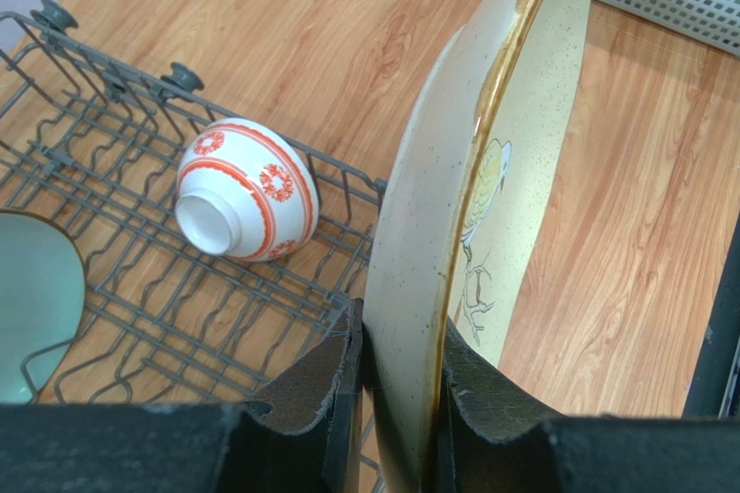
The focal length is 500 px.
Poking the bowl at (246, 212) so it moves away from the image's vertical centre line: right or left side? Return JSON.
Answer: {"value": "right"}
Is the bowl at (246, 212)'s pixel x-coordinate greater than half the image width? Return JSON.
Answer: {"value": "no"}
